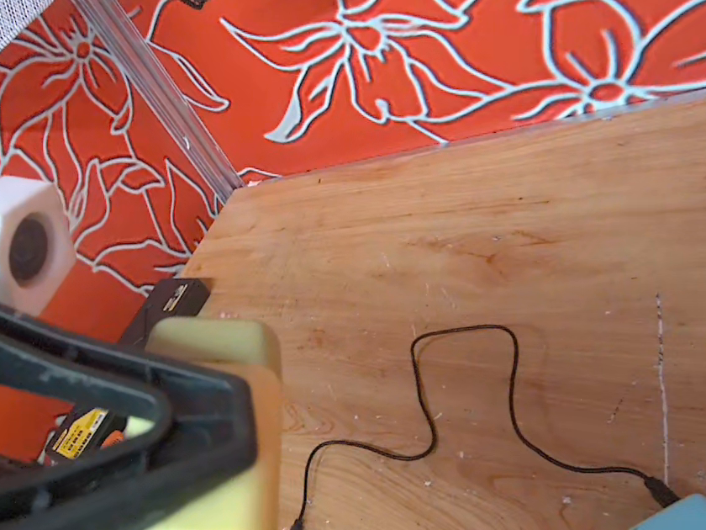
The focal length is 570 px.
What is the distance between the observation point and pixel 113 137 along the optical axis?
74.4cm

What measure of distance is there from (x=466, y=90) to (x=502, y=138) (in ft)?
0.203

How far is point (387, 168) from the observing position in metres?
0.694

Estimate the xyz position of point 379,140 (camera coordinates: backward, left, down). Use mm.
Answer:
(-733, -24, -146)

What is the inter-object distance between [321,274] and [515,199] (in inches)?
7.68

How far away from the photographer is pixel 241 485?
9.8cm

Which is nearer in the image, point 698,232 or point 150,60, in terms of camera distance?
point 698,232

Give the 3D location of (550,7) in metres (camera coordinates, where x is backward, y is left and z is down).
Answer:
(-0.560, -0.165, -0.214)

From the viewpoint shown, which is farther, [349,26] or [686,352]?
[349,26]

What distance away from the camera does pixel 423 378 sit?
0.465m

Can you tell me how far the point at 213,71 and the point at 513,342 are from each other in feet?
1.721

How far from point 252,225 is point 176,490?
2.287 ft

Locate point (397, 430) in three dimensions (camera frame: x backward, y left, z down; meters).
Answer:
(-0.442, -0.027, 0.114)

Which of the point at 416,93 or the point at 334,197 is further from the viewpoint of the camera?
the point at 334,197

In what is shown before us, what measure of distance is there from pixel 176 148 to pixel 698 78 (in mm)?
619

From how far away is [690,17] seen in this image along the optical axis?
534 millimetres

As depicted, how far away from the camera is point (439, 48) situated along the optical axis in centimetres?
62.0

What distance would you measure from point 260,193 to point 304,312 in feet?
0.953

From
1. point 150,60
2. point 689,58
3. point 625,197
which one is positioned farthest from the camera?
point 150,60

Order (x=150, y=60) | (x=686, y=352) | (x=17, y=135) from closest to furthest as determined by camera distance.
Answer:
(x=686, y=352), (x=17, y=135), (x=150, y=60)

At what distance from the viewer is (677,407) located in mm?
376

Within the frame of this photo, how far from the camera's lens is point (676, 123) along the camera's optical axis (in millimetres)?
535

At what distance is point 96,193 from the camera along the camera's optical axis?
28.28 inches
